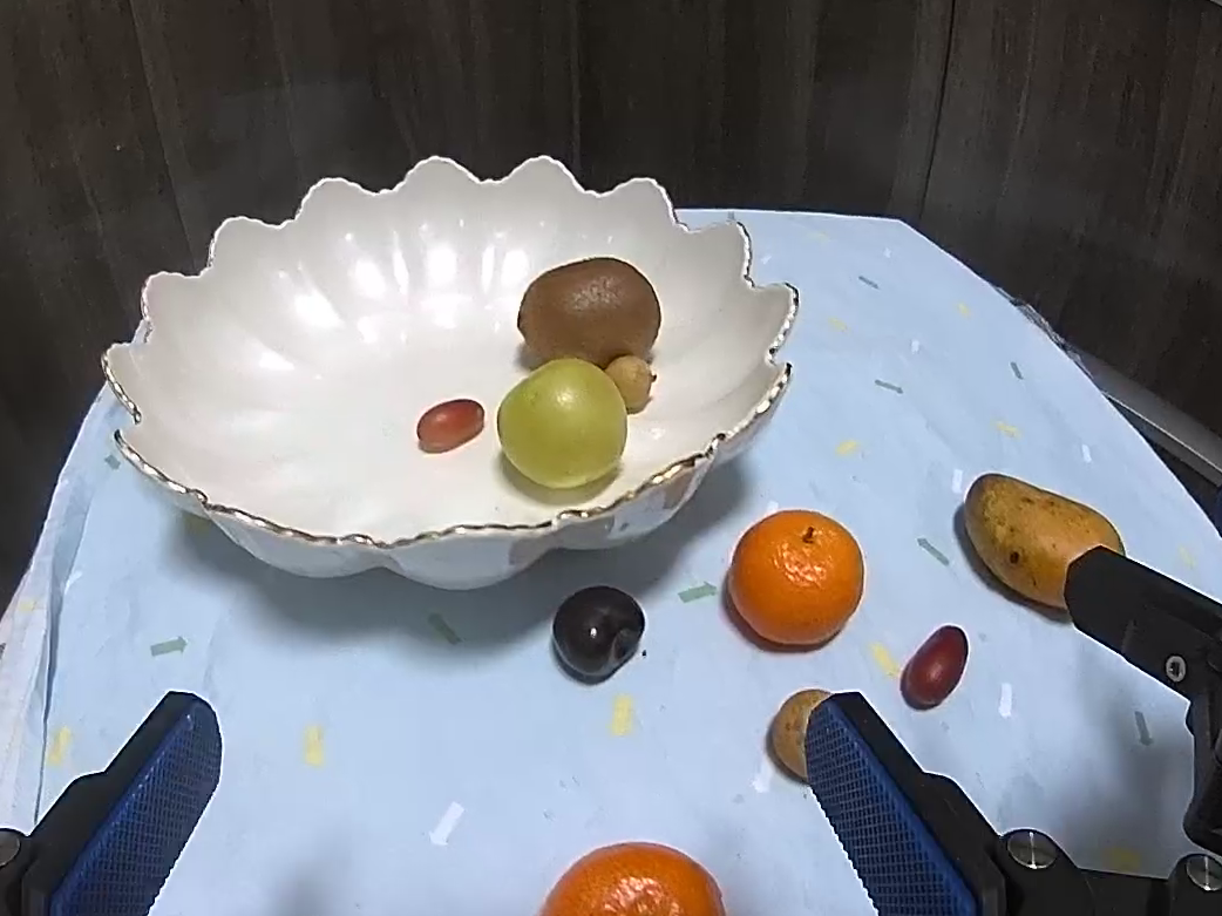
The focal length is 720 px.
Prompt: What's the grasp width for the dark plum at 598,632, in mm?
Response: 32 millimetres wide.

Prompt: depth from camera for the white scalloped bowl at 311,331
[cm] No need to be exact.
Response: Depth: 36 centimetres.

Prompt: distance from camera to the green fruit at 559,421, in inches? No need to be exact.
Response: Its depth is about 10 inches.

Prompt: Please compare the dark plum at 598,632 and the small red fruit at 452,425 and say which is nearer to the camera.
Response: Going with the dark plum.

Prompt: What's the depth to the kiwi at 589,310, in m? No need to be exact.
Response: It's about 0.30 metres away.

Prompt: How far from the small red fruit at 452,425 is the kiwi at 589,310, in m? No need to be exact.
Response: 0.08 metres or so.

